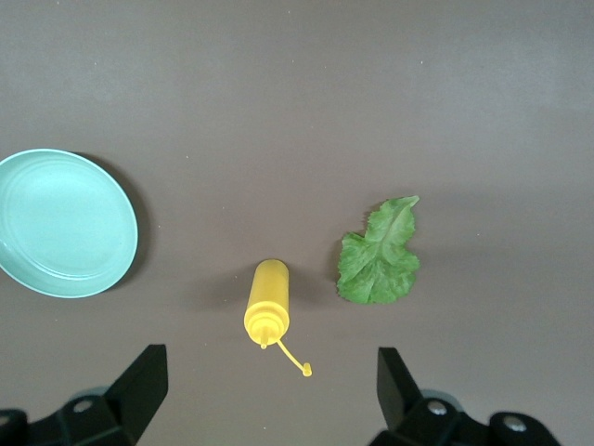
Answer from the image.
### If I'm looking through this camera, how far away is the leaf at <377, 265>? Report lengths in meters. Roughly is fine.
0.50

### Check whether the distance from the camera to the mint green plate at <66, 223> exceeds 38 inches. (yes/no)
no

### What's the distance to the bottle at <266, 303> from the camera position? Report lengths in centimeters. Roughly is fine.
37

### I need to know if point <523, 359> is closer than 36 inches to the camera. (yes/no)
yes

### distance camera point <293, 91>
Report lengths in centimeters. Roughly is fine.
45

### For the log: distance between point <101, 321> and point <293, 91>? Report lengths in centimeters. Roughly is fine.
42

